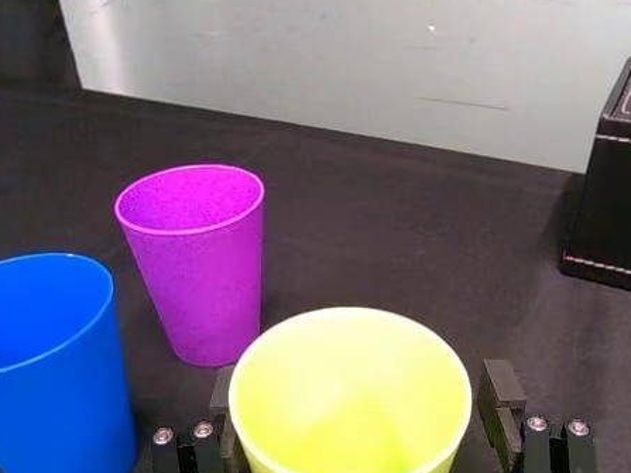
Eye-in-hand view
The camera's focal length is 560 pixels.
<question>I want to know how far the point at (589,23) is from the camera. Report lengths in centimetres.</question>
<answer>60.9</answer>
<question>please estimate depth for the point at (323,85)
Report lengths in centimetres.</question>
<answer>82.2</answer>
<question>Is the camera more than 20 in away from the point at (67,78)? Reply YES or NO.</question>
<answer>YES</answer>
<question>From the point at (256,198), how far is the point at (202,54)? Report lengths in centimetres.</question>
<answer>72.8</answer>
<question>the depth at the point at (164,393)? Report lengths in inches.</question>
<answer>9.9</answer>
